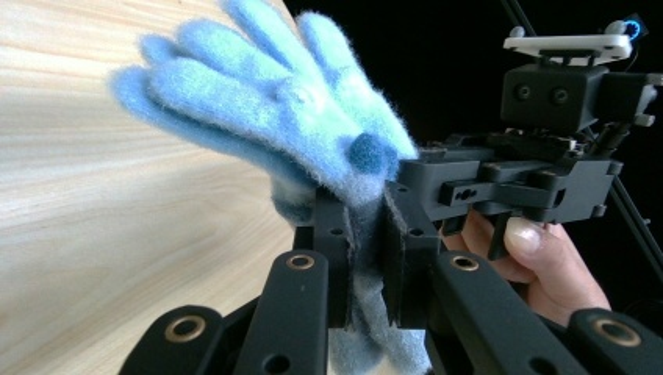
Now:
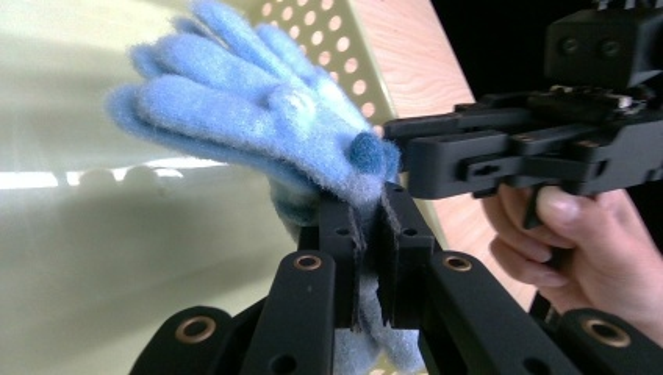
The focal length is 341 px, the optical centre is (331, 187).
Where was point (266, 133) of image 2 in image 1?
moved
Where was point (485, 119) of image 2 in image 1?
moved
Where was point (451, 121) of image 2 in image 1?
moved
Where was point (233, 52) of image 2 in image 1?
moved
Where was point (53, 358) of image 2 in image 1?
out of view
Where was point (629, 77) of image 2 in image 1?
moved
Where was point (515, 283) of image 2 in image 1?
hidden
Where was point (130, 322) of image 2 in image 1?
out of view
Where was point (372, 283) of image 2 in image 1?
moved
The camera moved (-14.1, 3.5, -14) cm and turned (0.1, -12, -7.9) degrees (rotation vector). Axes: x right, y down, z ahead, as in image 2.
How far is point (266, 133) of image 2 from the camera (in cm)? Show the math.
Match in image 1: it moved, so can't triangulate
Depth ≈ 8.8 cm
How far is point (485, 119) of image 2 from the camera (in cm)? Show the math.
Match in image 1: it moved, so can't triangulate
Depth ≈ 16.9 cm
